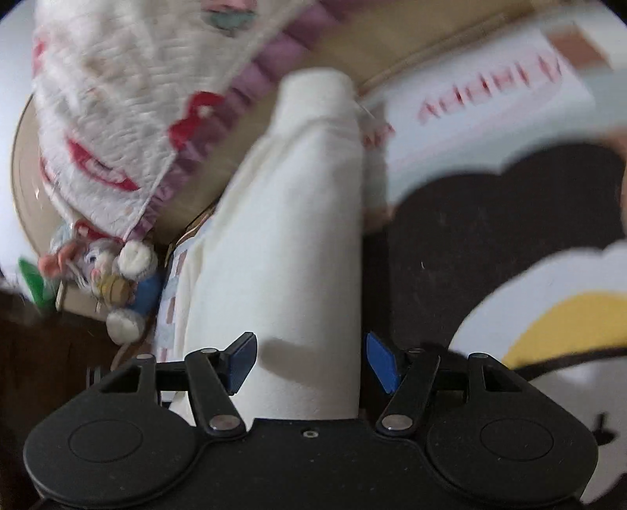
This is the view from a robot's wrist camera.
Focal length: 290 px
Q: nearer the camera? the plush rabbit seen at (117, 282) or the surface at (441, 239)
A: surface at (441, 239)
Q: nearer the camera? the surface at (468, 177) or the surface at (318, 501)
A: surface at (318, 501)
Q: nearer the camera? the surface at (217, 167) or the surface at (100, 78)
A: surface at (100, 78)
